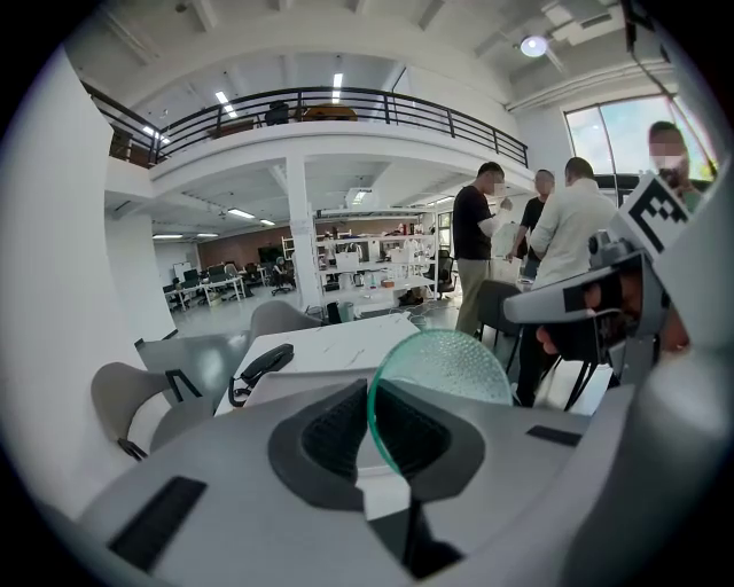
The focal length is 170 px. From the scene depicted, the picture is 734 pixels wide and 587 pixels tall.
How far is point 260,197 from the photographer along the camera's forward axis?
3552 millimetres

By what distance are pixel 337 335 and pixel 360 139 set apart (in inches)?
103.52

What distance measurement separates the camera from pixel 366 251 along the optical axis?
23.287ft

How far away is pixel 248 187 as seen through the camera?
9.366 feet

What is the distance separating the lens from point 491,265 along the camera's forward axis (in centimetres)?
130.1

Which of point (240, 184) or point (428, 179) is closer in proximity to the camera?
point (240, 184)

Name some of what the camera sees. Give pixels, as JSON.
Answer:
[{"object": "cup", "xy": [450, 366]}]

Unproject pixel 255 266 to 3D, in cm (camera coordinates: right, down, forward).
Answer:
(-372.6, -94.8, 513.7)

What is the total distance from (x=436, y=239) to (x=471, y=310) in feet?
5.42

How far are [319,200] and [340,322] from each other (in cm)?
386.8

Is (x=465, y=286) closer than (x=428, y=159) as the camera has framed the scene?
Yes

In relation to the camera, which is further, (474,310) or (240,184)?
(240,184)

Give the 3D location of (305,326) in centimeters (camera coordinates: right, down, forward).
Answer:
(-40.8, 20.8, 110.1)

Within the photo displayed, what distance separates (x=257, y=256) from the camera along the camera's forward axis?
16.821 feet

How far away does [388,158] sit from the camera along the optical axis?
7.078 ft

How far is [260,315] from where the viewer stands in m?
0.94

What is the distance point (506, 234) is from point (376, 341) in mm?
5076

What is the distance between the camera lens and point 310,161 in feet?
6.63
